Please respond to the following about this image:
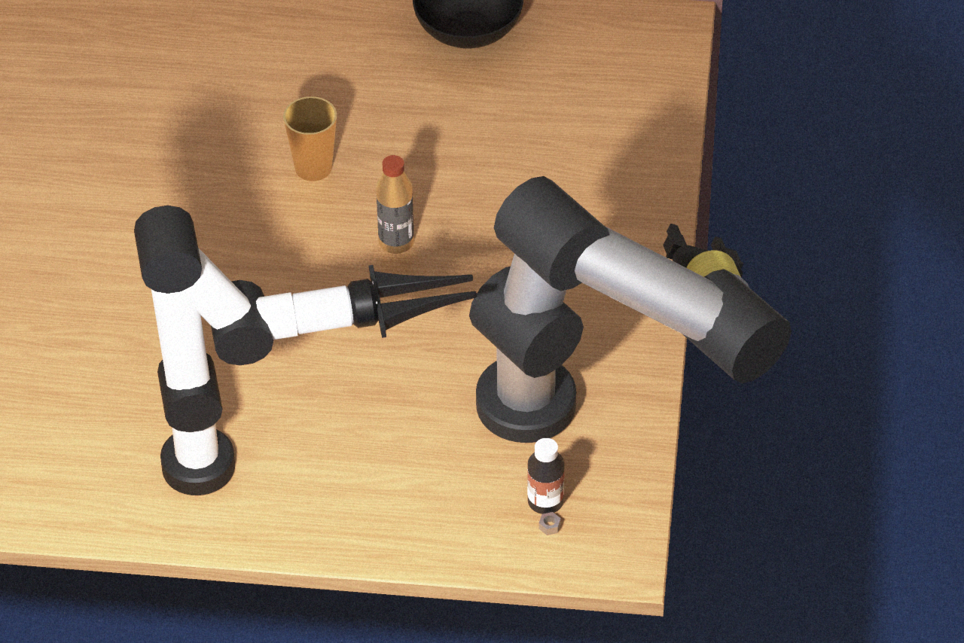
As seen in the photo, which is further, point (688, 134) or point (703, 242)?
point (703, 242)

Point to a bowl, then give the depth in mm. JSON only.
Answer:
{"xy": [468, 20], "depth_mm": 5030}

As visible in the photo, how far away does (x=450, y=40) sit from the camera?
494.0 cm

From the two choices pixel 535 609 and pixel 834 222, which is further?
pixel 834 222

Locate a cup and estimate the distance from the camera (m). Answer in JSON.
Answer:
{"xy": [311, 136], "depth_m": 4.734}

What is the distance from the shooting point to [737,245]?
559.3cm

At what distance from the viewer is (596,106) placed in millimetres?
4913

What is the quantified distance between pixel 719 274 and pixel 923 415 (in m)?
1.090

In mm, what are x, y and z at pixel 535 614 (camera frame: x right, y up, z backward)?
(82, -445, -5093)

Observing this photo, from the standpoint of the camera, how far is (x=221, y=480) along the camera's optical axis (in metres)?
4.431

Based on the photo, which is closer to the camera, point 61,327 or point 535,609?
point 61,327

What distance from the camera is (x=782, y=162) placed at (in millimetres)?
5720

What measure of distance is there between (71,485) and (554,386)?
25.83 inches

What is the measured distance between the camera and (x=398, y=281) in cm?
429.9

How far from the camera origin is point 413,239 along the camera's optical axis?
15.510 ft

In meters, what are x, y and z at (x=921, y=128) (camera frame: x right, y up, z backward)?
(0.757, 0.333, -5.771)

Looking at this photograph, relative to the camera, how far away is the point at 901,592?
16.780ft

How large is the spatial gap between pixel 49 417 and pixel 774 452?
4.269ft

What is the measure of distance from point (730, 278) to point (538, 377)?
0.292 metres
